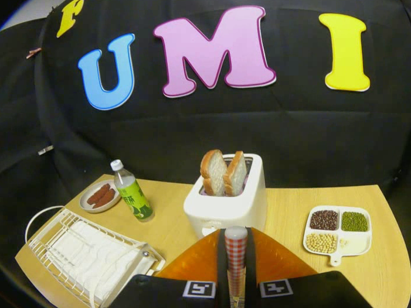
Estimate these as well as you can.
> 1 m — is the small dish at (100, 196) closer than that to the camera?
yes
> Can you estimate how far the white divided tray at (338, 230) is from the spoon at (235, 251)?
Roughly 33.9 cm.
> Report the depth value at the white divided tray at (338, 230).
Roughly 29.6 cm.
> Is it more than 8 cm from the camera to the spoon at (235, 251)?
yes
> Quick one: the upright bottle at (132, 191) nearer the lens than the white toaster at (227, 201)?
no
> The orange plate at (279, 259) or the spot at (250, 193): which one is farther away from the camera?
The spot at (250, 193) is the farther one.
